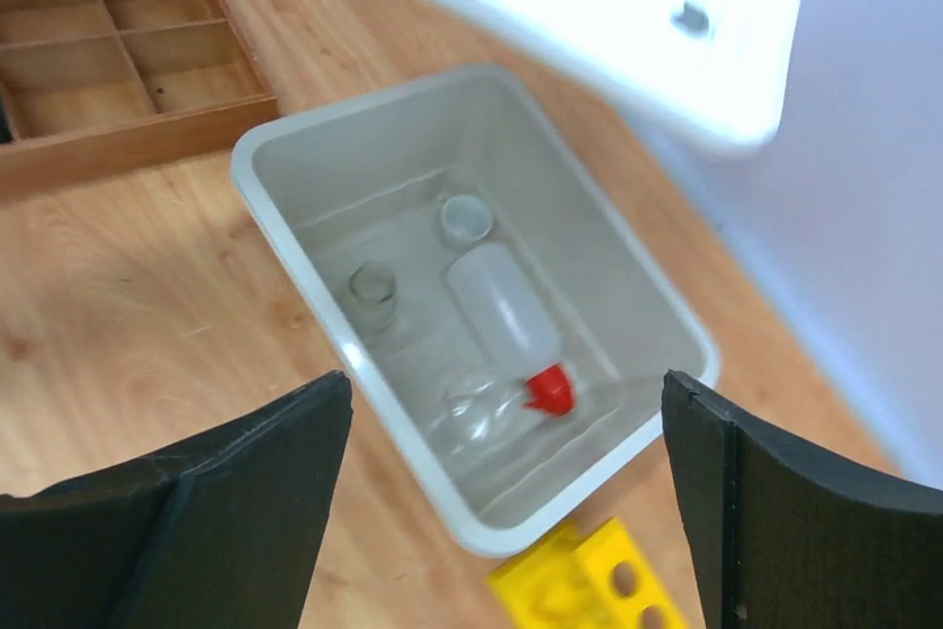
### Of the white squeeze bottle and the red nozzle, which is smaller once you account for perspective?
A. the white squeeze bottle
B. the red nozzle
B.

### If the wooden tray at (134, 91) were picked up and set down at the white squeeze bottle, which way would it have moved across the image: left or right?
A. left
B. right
B.

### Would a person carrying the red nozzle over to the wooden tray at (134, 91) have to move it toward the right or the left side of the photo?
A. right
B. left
B.

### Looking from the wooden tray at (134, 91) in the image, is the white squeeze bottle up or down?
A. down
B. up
A.

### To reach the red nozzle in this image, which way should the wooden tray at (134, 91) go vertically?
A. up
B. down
B.

